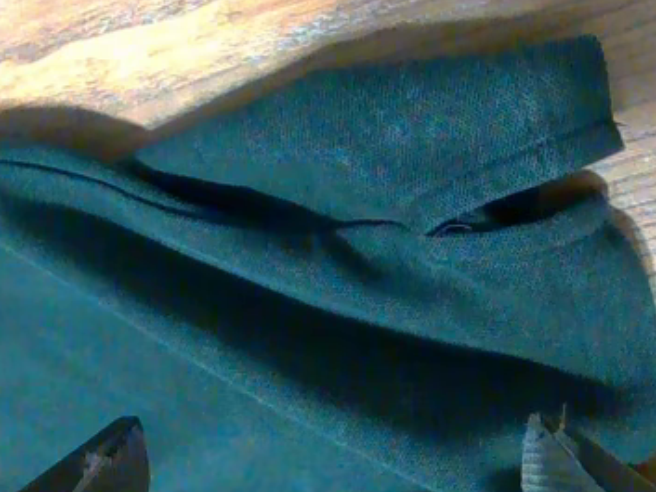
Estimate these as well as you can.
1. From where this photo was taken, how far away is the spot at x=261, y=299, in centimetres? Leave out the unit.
17.2
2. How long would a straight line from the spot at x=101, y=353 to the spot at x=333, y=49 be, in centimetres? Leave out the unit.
12.5
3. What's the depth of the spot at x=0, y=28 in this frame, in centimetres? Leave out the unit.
17.3
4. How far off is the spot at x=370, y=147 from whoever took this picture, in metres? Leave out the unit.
0.143
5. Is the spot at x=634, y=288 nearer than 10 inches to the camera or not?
Yep.
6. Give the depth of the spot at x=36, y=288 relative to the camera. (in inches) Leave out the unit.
7.8
